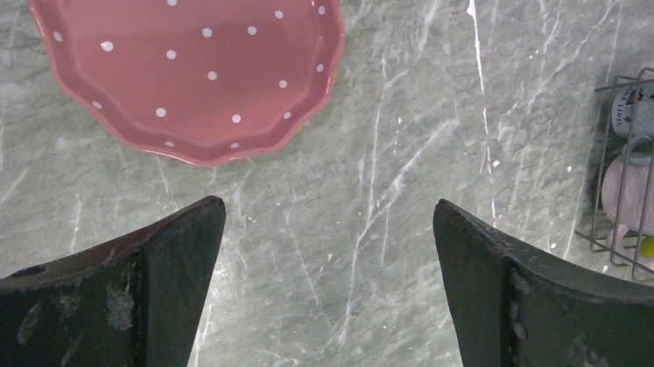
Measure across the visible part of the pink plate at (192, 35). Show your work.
Physical span ≈ 18.7 cm
Edge pixels: (49, 57), (339, 57)
Span in the image = 339 − 49 = 290 px
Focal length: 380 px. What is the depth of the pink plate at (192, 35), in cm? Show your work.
Depth = focal length × physical span / span in the image = 380 × 18.7 / 290 = 24.5 cm
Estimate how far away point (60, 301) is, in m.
0.06
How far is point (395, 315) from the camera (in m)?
0.39
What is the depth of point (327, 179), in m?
0.34
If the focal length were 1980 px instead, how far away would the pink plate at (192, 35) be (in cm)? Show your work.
Depth = focal length × physical span / span in the image = 1980 × 18.7 / 290 = 127.7 cm
